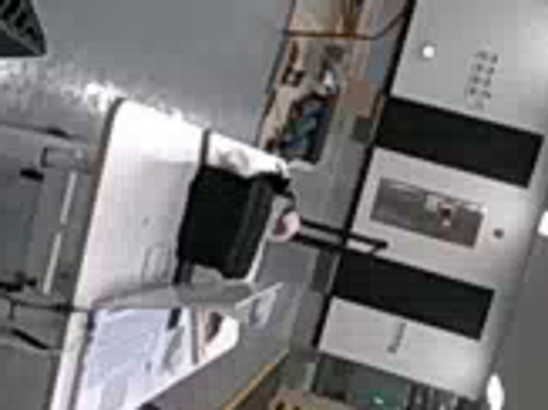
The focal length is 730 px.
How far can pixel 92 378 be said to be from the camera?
3.976 ft

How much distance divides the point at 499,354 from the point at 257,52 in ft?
22.988

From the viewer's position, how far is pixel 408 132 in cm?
1022.9

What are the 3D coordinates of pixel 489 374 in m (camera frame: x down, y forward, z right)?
(2.358, 9.765, 2.988)

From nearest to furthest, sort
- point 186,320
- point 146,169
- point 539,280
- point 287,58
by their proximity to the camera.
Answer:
point 146,169
point 186,320
point 287,58
point 539,280

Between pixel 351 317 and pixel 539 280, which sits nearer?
pixel 539 280

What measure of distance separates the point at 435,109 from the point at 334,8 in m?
4.854

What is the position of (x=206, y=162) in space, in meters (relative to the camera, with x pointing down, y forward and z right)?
(-0.084, 1.543, -0.137)

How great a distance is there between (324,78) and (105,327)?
14.845 feet

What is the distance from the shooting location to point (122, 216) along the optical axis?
122.0 centimetres

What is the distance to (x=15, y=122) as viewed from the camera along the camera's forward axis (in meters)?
2.150

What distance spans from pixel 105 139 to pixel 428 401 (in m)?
9.554

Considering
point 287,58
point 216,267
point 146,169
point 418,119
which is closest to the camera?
point 146,169

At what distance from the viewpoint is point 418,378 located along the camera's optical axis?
32.808 feet

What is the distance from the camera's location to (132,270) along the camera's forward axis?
1.310m

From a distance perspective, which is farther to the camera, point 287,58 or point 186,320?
point 287,58

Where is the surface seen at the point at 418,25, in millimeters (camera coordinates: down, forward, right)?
(-2423, 10062, 1975)

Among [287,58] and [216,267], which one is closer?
[216,267]

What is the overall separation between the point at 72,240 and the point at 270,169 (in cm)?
79.8

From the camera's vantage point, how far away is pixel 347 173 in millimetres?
9920

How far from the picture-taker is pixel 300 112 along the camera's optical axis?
5.409 metres

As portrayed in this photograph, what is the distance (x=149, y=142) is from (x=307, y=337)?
8760 millimetres

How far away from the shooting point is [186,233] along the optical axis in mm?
1483
